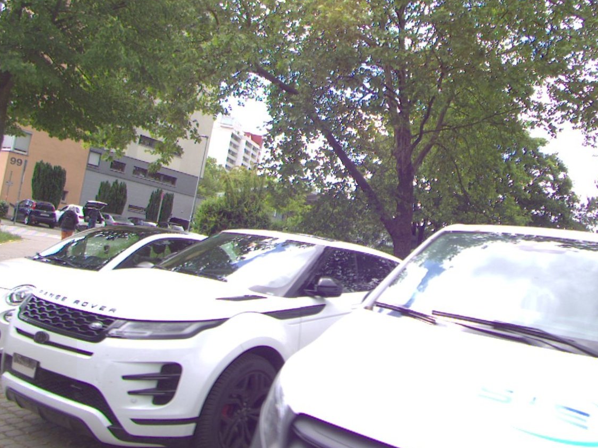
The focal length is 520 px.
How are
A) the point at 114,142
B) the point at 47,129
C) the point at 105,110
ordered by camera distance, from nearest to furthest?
the point at 105,110, the point at 47,129, the point at 114,142

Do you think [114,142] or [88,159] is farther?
[88,159]

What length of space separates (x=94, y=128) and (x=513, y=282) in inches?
299

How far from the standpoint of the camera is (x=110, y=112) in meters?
9.38

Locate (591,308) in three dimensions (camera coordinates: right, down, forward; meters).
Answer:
(2.02, 0.56, 3.36)

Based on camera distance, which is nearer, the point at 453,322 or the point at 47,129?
the point at 453,322

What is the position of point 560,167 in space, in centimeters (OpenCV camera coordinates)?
(2459, -514, 4687)

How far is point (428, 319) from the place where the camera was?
8.26ft

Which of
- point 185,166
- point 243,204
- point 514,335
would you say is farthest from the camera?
point 185,166

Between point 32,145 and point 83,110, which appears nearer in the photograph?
point 83,110

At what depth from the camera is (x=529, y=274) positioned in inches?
147

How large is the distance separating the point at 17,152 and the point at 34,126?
3716 cm

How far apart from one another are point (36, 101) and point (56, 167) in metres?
32.9

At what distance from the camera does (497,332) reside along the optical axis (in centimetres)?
232

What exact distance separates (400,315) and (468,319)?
378 millimetres

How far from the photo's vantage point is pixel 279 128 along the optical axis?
14351 millimetres

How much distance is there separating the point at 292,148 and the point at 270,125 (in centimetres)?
282

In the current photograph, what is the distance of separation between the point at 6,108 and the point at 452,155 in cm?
1428

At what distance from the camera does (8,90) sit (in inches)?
330

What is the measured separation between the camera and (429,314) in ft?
8.18

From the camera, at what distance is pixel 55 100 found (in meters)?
9.16

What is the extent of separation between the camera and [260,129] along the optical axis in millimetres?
15491

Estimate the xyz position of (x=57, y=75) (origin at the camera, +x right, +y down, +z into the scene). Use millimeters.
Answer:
(-3537, -2108, 8509)
